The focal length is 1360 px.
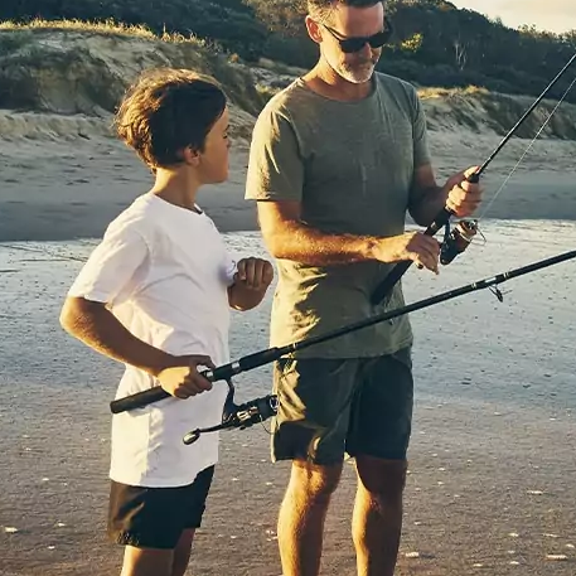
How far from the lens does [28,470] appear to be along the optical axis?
15.4ft

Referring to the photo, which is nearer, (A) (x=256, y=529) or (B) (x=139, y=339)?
(B) (x=139, y=339)

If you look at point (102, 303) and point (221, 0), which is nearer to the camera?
point (102, 303)

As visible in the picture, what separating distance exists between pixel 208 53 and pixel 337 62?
21170 millimetres

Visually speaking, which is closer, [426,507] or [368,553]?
[368,553]

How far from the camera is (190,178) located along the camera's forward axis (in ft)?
9.20

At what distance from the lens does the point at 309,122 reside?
10.8ft

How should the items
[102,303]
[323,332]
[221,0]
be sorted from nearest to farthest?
[102,303] → [323,332] → [221,0]

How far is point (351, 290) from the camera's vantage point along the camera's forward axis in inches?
131

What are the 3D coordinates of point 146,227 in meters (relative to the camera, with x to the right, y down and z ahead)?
(-0.28, -0.12, 2.68)

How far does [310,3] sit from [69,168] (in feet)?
41.7

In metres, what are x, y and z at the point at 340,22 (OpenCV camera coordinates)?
(0.13, -0.65, 3.27)

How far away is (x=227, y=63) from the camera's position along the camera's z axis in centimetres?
2400

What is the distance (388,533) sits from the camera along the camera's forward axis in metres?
3.38

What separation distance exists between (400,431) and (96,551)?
1.09 meters

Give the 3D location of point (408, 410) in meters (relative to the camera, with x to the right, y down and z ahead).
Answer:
(0.31, 0.31, 3.44)

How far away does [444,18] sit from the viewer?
4664 cm

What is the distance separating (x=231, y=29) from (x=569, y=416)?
98.5 ft

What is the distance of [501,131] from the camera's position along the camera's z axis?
30.3 meters

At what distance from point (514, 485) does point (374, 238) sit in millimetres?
1841

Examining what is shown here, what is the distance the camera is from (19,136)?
1697 cm

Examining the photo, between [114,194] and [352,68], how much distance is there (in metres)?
10.9

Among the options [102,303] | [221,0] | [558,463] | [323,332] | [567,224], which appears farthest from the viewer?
[221,0]
